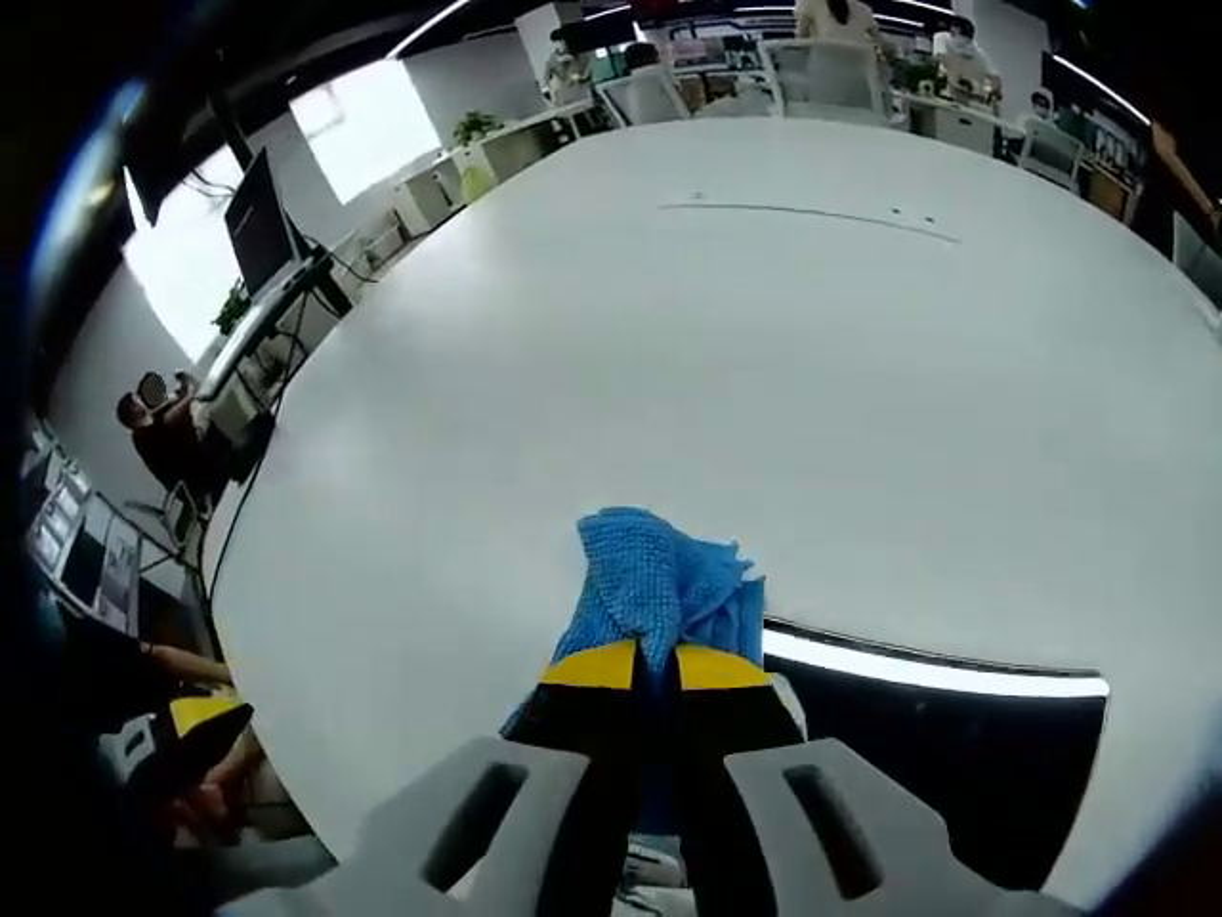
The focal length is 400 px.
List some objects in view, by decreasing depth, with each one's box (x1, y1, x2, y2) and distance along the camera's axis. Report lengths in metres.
- white desk: [393, 151, 464, 237]; 3.199 m
- white desk: [451, 99, 598, 183]; 2.715 m

